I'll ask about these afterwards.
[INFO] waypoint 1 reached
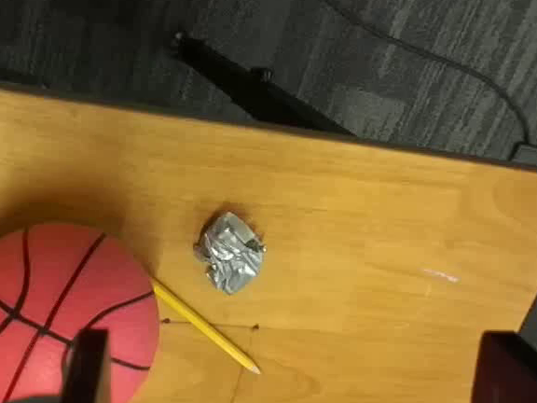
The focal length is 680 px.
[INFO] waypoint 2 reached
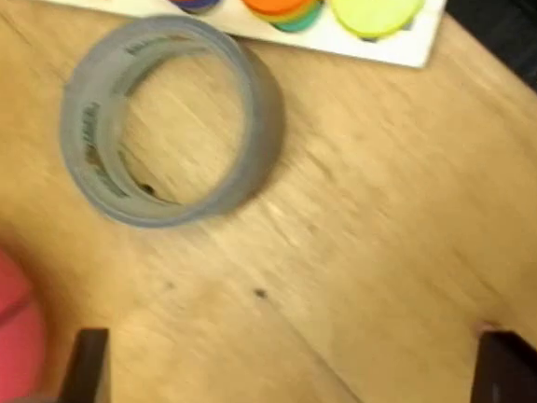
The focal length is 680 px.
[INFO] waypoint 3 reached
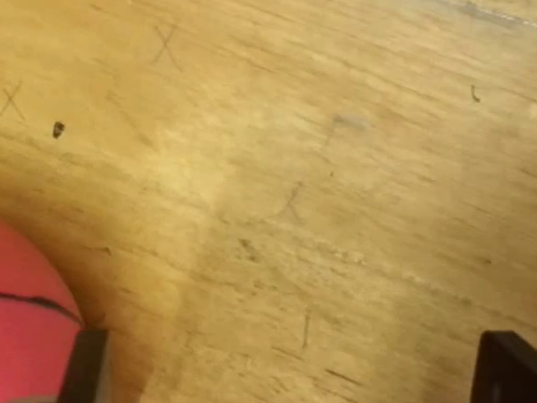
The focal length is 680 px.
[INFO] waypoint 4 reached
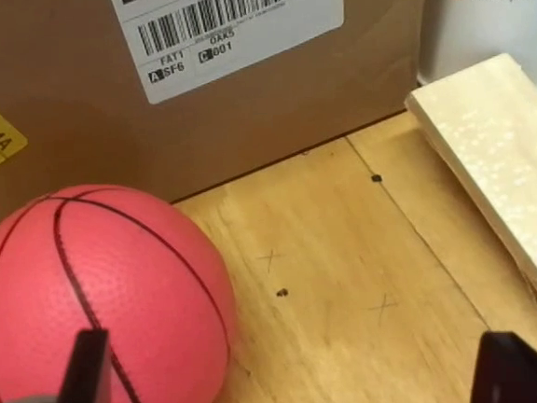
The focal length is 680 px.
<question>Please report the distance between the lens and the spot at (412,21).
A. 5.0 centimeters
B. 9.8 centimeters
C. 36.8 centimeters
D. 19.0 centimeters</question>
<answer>C</answer>
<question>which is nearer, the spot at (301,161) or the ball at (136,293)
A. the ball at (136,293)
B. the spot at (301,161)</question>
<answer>A</answer>
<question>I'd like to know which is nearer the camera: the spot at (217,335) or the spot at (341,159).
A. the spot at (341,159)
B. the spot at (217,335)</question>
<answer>B</answer>
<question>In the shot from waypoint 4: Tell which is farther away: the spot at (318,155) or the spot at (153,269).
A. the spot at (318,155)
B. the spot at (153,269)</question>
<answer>A</answer>
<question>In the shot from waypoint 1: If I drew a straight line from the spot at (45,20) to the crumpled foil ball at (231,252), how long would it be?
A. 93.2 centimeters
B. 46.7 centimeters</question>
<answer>A</answer>
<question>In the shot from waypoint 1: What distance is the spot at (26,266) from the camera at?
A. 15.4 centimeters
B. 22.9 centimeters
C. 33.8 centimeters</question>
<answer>C</answer>
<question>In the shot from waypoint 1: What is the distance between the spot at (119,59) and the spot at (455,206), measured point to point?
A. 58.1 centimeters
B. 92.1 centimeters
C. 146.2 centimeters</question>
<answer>B</answer>
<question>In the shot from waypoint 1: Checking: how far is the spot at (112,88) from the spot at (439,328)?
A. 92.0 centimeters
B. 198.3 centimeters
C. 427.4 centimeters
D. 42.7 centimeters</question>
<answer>A</answer>
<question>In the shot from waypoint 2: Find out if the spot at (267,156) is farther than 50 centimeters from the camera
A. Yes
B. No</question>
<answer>B</answer>
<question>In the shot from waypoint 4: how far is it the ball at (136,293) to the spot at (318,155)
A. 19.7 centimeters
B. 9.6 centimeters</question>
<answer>A</answer>
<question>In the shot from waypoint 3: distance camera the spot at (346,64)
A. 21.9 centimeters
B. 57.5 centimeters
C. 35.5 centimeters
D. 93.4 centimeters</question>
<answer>A</answer>
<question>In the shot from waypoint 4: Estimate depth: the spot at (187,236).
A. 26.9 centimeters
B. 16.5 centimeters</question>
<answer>A</answer>
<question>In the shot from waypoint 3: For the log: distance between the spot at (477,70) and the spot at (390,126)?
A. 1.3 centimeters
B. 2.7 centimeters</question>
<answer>B</answer>
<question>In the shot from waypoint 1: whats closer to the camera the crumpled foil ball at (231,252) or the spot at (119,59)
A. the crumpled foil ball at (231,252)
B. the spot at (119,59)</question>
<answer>A</answer>
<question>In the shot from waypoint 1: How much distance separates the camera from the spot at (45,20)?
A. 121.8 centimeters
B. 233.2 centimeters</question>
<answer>A</answer>
